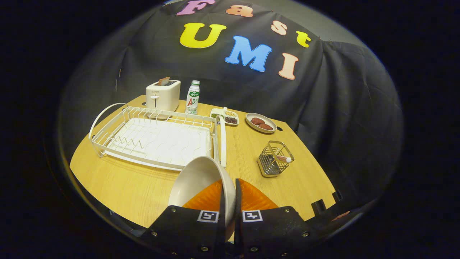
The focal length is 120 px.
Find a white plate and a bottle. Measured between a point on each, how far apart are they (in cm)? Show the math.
White plate: at (251, 115), depth ≈ 75.0 cm
Bottle: at (194, 90), depth ≈ 45.6 cm
Offset across the image ≈ 29.9 cm
Depth offset = 75.0 - 45.6 = 29.4 cm
Distance = sqrt(offset across the image^2 + depth offset^2) = sqrt(29.9^2 + 29.4^2) = 41.9 cm
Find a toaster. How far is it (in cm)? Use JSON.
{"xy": [162, 94], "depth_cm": 37.6}
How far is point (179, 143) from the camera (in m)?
0.36
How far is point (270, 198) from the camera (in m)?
0.27
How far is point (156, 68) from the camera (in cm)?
58.5
